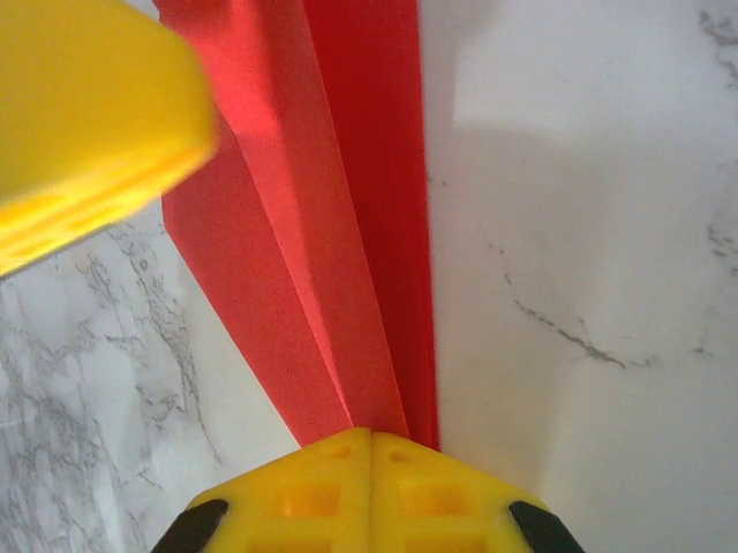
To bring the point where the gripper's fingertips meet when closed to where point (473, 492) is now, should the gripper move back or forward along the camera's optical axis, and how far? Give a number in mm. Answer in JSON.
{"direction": "back", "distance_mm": 26}

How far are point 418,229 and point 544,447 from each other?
44 mm

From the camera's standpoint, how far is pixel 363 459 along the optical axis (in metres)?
0.08

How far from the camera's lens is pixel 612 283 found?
69 mm

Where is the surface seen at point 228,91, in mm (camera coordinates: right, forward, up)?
(-38, 121, 51)

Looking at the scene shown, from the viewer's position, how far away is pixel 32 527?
0.23 m

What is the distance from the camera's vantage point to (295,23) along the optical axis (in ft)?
0.34

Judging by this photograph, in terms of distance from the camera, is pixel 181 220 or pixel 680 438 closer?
pixel 680 438

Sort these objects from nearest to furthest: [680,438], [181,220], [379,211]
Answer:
[680,438]
[379,211]
[181,220]

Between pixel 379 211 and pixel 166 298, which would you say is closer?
pixel 379 211

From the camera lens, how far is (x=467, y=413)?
0.08 metres

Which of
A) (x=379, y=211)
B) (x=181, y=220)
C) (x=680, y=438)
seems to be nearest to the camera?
(x=680, y=438)

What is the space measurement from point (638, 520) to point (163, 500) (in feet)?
0.47

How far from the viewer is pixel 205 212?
5.15 inches

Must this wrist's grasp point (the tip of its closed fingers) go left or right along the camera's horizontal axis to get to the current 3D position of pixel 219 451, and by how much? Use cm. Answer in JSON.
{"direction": "left", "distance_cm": 4.4}

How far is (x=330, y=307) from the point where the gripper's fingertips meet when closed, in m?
0.03

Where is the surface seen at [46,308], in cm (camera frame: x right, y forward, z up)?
(-15.3, 21.4, -1.3)

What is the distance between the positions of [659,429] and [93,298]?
0.632ft

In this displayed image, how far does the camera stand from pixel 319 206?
101 mm

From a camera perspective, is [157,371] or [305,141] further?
[157,371]

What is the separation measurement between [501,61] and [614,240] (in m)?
0.04

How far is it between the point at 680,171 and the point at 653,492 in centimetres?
4.7

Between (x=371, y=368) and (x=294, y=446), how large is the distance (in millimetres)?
35

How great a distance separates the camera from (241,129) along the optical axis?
119 millimetres

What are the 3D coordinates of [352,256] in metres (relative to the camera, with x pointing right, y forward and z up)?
(-0.003, 0.096, 0.005)

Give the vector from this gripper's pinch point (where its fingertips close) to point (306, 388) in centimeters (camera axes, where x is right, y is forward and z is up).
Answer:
(-1.5, 1.4, 1.0)

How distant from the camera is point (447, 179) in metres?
0.09
